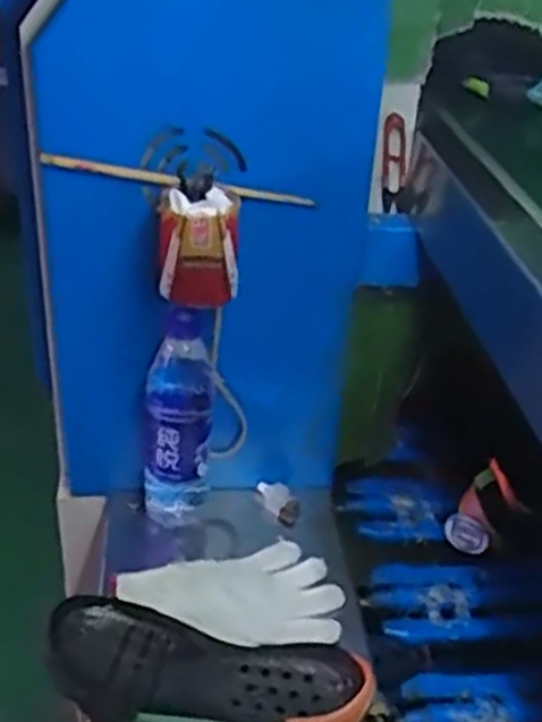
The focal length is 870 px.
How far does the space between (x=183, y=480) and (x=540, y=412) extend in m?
0.42

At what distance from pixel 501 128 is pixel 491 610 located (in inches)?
19.70

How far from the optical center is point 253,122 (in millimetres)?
853

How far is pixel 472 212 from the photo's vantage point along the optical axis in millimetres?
655

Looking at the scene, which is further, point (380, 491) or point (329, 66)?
point (380, 491)

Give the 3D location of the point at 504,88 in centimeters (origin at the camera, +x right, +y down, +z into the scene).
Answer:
(24.0, -27.9, 89.3)

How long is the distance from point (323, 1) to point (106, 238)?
27.8cm

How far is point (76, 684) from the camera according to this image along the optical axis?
66.1 cm

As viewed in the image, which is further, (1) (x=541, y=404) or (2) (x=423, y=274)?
(2) (x=423, y=274)

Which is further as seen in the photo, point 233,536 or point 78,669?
point 233,536

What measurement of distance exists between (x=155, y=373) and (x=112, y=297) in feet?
0.29

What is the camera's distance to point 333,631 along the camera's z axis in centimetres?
76.2

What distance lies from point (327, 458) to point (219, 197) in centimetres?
32.4

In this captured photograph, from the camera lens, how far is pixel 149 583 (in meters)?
0.77

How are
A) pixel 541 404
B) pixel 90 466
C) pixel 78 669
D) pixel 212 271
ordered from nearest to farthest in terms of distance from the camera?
pixel 541 404 < pixel 78 669 < pixel 212 271 < pixel 90 466

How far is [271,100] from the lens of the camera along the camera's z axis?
32.61 inches

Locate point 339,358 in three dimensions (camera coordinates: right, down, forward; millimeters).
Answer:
(72, -2, 909)

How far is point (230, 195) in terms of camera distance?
2.443ft

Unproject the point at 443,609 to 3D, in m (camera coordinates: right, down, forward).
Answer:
(0.169, 0.244, 0.839)

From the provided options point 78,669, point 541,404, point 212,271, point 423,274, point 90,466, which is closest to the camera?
point 541,404

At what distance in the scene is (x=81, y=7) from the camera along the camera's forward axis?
2.903 ft

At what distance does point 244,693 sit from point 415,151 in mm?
493

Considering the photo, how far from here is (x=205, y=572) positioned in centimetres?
79.9
